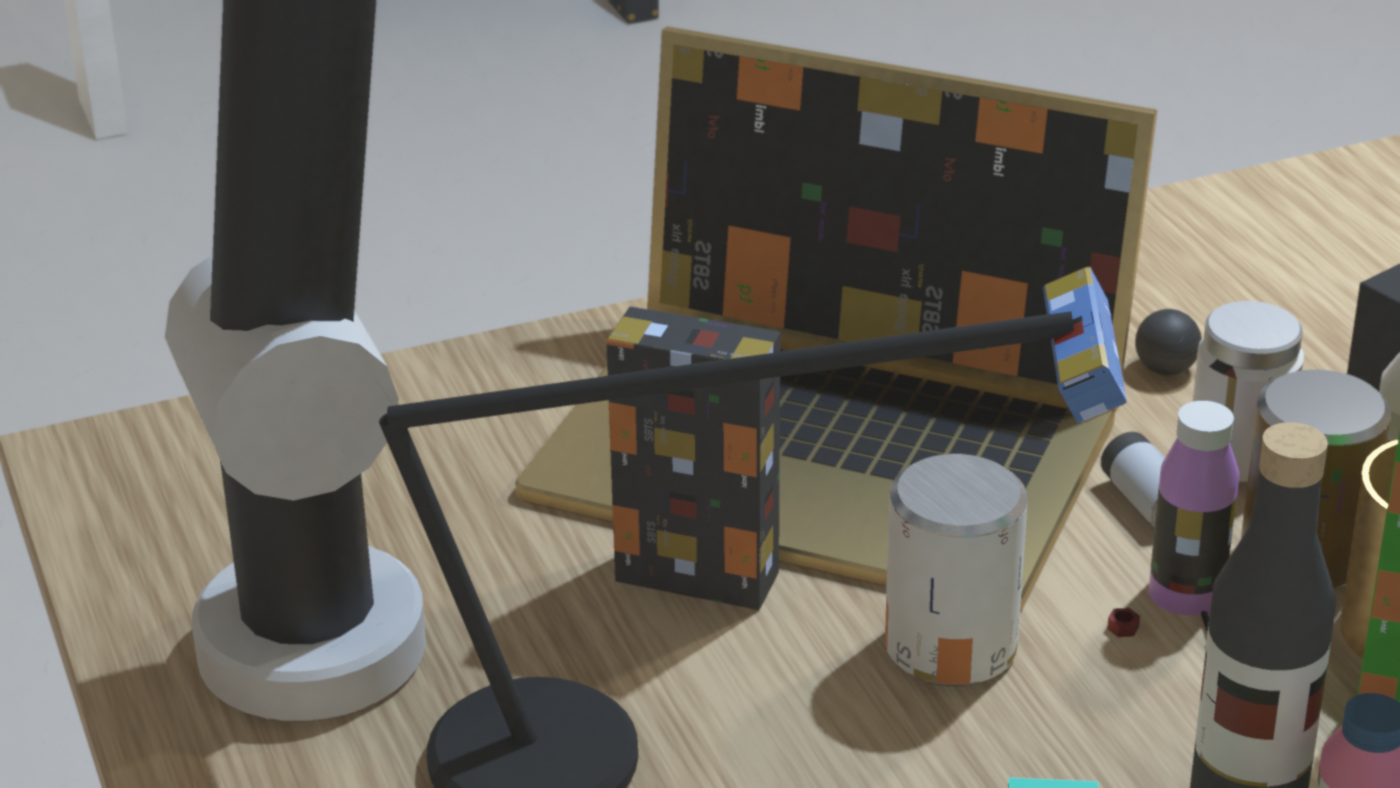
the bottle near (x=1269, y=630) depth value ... 131 cm.
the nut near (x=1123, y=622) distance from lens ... 153 cm.
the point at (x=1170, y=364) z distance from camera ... 173 cm.
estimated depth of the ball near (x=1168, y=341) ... 173 cm.
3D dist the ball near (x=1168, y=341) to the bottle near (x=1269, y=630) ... 44 cm.
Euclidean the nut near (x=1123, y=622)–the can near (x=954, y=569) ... 14 cm.
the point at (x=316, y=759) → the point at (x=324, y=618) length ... 8 cm.
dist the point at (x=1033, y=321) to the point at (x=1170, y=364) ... 47 cm.
